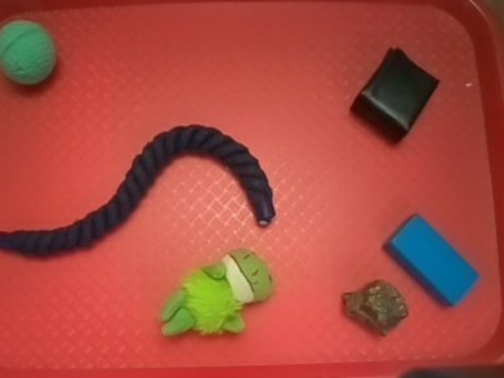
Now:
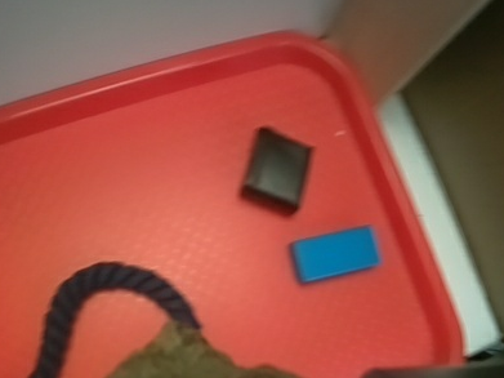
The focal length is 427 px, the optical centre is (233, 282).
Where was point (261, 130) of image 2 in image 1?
[392, 50]
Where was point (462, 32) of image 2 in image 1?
out of view
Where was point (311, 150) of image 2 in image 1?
[436, 83]
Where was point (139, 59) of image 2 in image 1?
out of view
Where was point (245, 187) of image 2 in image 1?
[360, 98]
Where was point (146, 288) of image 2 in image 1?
[235, 160]
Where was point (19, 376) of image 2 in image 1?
[94, 207]
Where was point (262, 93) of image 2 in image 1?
[402, 25]
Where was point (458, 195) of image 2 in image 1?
out of view
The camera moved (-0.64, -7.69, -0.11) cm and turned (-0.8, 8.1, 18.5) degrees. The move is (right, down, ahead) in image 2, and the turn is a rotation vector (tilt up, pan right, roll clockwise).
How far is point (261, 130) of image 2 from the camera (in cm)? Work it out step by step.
Match in image 1: (392, 50)
Lens distortion: too large to triangulate
Estimated depth ≈ 28.4 cm
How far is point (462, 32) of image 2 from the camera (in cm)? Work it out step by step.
Match in image 1: out of view, so can't triangulate
Estimated depth ≈ 25.4 cm
